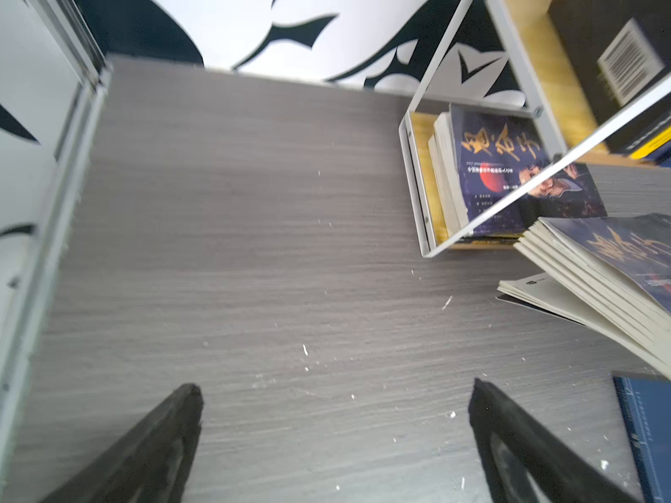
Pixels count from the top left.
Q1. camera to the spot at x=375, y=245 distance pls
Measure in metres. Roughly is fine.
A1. Close to 0.37 metres.

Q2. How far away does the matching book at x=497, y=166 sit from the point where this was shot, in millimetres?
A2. Maybe 335 millimetres.

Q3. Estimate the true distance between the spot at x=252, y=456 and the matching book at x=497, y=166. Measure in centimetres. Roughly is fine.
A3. roughly 39 centimetres

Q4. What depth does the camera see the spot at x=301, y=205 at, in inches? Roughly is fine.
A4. Somewhere near 14 inches.

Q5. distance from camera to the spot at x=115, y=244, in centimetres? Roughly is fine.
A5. Roughly 30 centimetres from the viewpoint.

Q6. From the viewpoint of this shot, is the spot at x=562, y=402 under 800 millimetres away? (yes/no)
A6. yes

